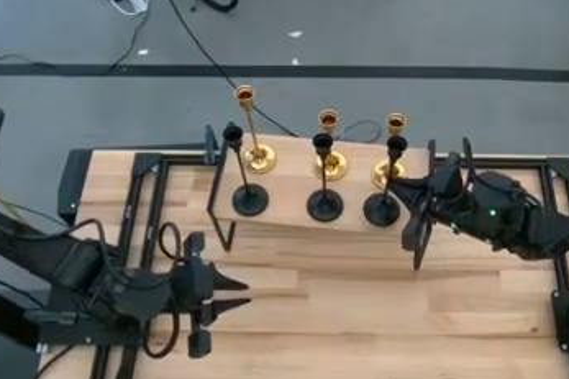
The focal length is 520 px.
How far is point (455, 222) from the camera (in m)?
0.830
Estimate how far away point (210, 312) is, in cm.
75.2
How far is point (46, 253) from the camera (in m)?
0.680
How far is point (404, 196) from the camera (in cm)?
87.4
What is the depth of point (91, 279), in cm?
68.3
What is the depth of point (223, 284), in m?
0.793
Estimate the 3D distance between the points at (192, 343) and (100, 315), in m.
0.270
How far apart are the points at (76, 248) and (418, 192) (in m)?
0.504
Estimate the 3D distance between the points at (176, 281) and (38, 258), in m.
0.175
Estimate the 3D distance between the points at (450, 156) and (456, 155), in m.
0.011
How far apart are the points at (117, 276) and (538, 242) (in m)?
0.581
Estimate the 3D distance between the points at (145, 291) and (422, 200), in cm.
44.4
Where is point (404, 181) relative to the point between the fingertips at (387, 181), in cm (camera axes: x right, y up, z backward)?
2.6, -0.2, 1.5
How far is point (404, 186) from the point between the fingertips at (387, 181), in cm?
3.1
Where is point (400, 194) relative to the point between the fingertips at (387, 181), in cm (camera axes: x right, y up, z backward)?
2.0, -2.4, 1.8
